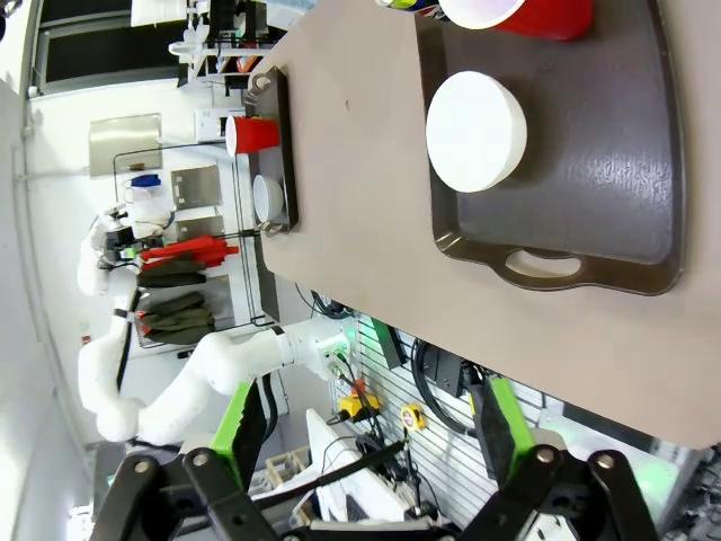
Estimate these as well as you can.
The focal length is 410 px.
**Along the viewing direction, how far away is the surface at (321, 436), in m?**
About 1.312 m from the camera.

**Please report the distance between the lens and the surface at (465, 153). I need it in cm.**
Roughly 35.5 cm.

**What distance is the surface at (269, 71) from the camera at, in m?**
The surface at (269, 71) sits about 0.860 m away.

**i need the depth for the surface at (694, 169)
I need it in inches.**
The depth is 8.8 in.

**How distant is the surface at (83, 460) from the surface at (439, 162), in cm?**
It comes to 527.2 cm.

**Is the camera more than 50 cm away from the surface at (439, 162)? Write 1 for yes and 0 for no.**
0

